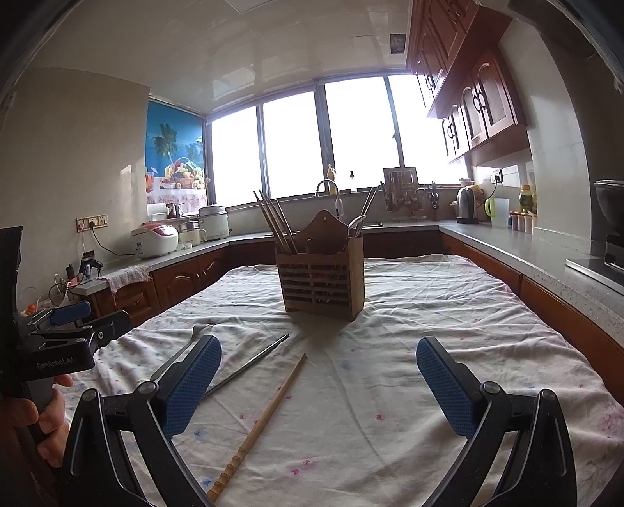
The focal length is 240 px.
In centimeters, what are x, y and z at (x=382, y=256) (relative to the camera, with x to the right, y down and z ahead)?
(39.8, -7.0, 141.7)

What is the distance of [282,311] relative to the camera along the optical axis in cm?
46.9

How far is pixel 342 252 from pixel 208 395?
0.923 ft

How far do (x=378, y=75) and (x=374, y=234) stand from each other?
5.595ft

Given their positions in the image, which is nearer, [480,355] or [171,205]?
[480,355]

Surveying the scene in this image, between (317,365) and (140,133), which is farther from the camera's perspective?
(140,133)

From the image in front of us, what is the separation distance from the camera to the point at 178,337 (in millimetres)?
374

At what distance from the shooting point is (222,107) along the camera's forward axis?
2.148m

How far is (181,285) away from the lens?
1235 mm

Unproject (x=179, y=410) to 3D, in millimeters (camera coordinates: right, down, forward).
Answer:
(-50, 52, 65)

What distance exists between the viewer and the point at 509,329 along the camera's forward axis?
0.263m

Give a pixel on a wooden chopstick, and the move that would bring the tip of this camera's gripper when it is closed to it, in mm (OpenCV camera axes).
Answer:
[261,421], offset (-54, 111, 62)

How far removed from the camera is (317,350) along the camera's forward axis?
1.048 feet

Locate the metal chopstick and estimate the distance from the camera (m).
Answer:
(249, 364), 0.292 m

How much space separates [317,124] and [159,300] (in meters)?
2.016

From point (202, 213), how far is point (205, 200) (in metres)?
0.599

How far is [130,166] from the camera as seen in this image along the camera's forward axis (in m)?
1.279

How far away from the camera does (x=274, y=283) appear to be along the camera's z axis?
26.10 inches

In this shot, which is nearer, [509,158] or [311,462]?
[311,462]
